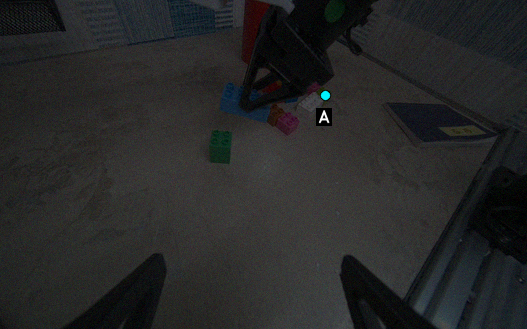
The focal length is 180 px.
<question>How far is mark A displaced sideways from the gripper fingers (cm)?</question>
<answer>right: 15.2</answer>
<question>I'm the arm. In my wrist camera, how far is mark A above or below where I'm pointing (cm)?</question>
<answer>up: 2.2</answer>
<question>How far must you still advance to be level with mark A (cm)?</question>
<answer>35.8</answer>
